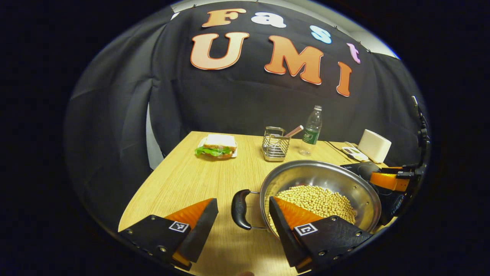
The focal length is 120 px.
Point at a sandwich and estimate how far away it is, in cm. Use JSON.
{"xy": [218, 148], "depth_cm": 36.8}
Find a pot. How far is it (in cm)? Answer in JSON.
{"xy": [312, 173], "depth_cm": 26.5}
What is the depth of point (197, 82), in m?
0.572
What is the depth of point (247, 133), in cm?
72.1
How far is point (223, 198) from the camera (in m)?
0.232
